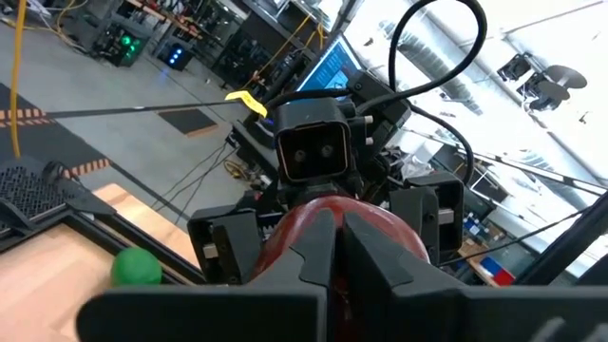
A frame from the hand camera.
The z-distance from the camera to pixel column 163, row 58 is 5.06m.
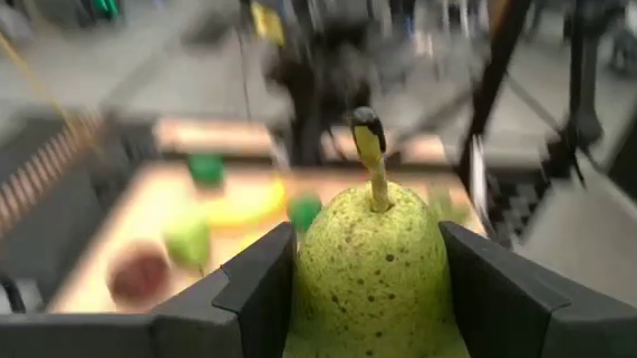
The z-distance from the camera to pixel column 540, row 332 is 0.06m.
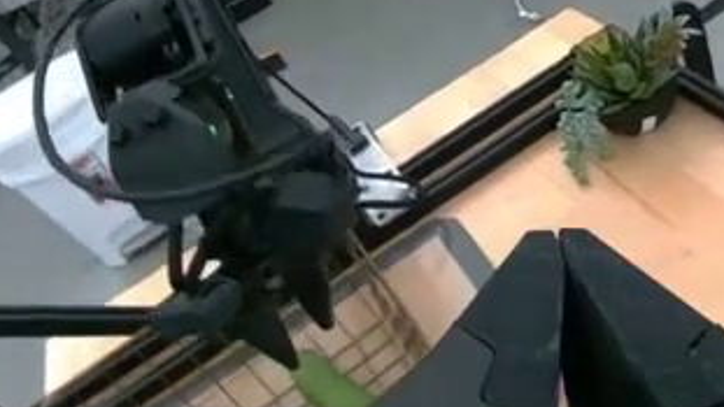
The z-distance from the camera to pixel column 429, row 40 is 2.69m.
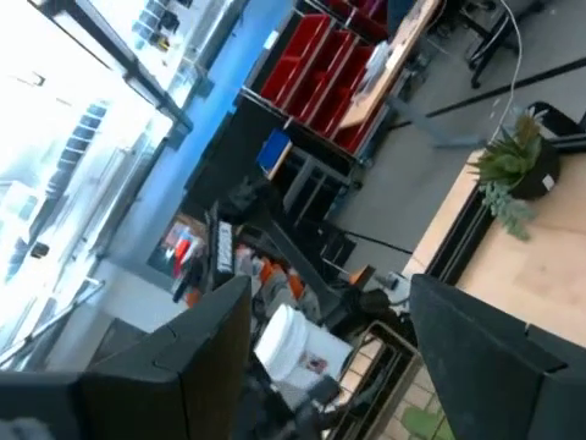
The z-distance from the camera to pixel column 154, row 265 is 4.65m.
